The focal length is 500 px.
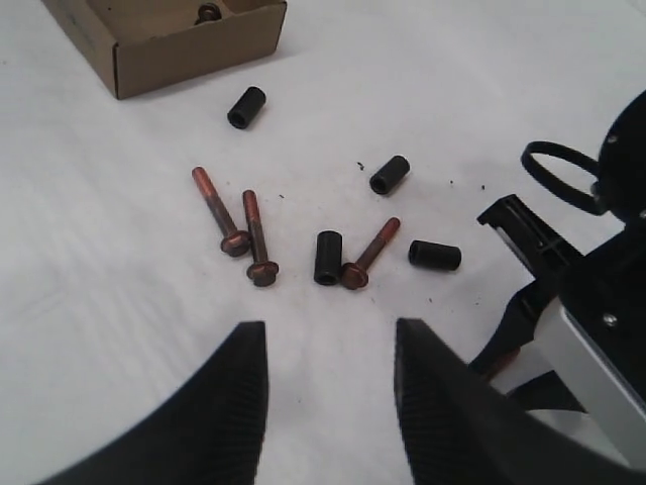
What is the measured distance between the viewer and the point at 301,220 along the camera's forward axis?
35.4 cm

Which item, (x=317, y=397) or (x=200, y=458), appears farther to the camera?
(x=317, y=397)

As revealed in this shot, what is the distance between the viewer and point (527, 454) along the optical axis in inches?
2.56

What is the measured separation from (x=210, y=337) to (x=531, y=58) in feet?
1.596

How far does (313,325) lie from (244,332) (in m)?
0.206

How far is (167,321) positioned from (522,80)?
1.468ft

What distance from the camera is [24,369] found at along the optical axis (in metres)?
0.251

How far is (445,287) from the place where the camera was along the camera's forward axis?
35.6 centimetres

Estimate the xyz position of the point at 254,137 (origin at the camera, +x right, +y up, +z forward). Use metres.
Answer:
(-0.053, 0.064, 0.386)

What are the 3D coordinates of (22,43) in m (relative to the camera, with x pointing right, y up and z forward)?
(-0.222, 0.130, 0.371)

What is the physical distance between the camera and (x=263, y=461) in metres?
0.258

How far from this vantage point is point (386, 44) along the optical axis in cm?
50.8

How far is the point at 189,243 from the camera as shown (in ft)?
1.040

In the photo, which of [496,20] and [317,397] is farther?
[496,20]

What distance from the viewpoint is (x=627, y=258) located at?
7.87 inches

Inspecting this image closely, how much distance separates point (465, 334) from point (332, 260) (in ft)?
0.343

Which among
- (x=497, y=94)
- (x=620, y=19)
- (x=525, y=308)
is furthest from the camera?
(x=620, y=19)

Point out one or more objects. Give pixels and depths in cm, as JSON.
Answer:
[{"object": "box", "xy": [202, 51], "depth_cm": 38.1}]
